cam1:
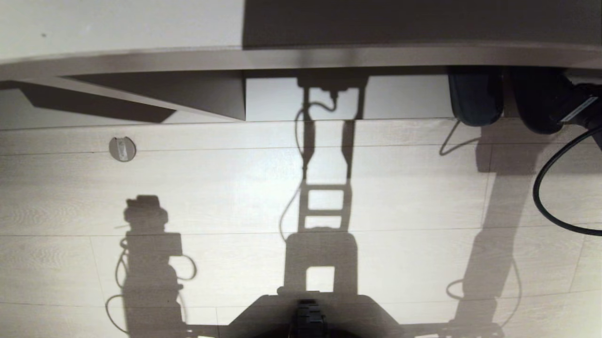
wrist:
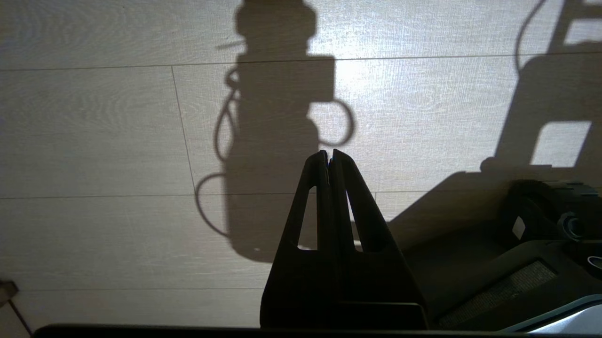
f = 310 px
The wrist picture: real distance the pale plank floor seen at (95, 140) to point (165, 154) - 4.2 in.
